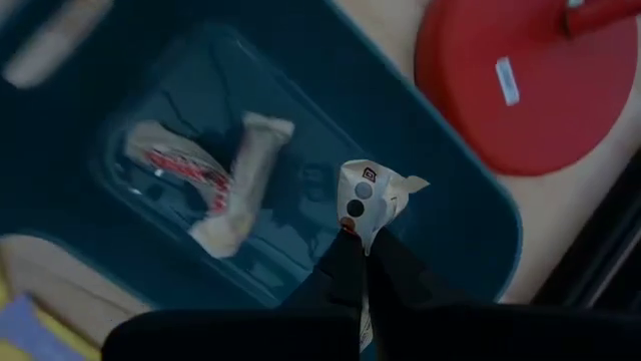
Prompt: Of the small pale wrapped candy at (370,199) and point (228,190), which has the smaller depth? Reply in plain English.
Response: The small pale wrapped candy at (370,199) sits closer.

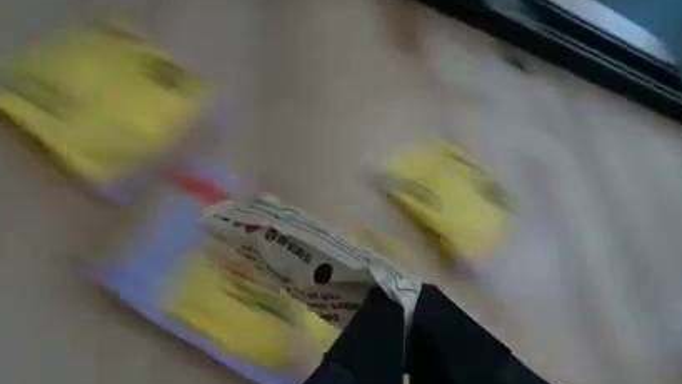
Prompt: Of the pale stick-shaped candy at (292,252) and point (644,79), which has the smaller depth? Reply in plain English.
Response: The pale stick-shaped candy at (292,252) sits closer.

